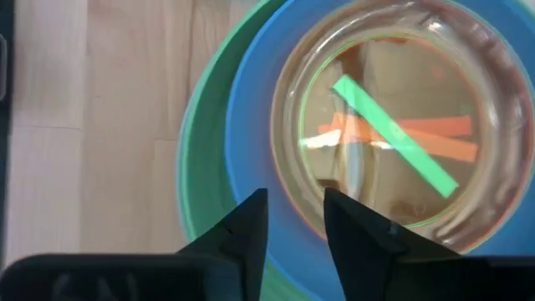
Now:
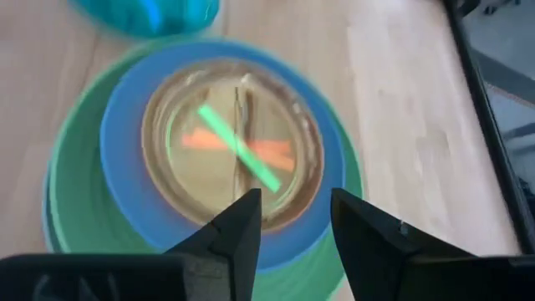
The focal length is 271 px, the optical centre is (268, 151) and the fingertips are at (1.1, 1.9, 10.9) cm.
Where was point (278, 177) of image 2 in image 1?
[451, 174]
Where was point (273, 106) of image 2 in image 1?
[450, 61]
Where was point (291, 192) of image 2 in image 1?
[472, 198]
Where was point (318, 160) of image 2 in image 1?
[525, 145]
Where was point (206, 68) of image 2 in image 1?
[356, 16]
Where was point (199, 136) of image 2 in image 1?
[340, 124]
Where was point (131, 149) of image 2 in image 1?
[260, 150]
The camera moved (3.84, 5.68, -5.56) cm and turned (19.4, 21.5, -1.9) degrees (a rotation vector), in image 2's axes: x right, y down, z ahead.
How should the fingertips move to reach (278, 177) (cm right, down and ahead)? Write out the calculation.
Match in image 1: (451, 174)
Lens distortion: small
With the camera's turn undone = (451, 174) rotated by (-19.4, -21.5, 1.9) degrees = (334, 266)
Shift in y = 266 - 177 = 89 px
Pixels from centre = 266 - 151 = 115 px
Depth = (focal length * move down - pixels from centre * move ahead) / shift = (271 * 5.68 - 115 * (-5.56)) / 89 = (1539.28 - (-639.4)) / 89 = 2178.68 / 89 = 24.5 cm
Right of the camera = (x - centre x) * depth / focal length = (278 - 268) * 24.5 / 271 = 0.9 cm
Down from the camera = (y - centre y) * depth / focal length = (177 - 151) * 24.5 / 271 = 2.4 cm
From the fingertips = (right, down, depth) - fingertips = (0.9, 2.4, 24.5) - (1.1, 1.9, 10.9) = (-0.2, 0.5, 13.6) cm
Would closing now pinch that exact spot? no
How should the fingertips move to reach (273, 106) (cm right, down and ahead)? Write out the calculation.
Match in image 1: (450, 61)
Lens distortion: small
With the camera's turn undone = (450, 61) rotated by (-19.4, -21.5, 1.9) degrees = (323, 166)
Shift in y = 166 - 106 = 60 px
Pixels from centre = 166 - 151 = 15 px
Depth = (focal length * move down - pixels from centre * move ahead) / shift = (271 * 5.68 - 15 * (-5.56)) / 60 = (1539.28 - (-83.4)) / 60 = 1622.68 / 60 = 27.0 cm
Right of the camera = (x - centre x) * depth / focal length = (273 - 268) * 27.0 / 271 = 0.5 cm
Down from the camera = (y - centre y) * depth / focal length = (106 - 151) * 27.0 / 271 = -4.5 cm
From the fingertips = (right, down, depth) - fingertips = (0.5, -4.5, 27.0) - (1.1, 1.9, 10.9) = (-0.6, -6.4, 16.1) cm
Would closing now pinch that exact spot? no
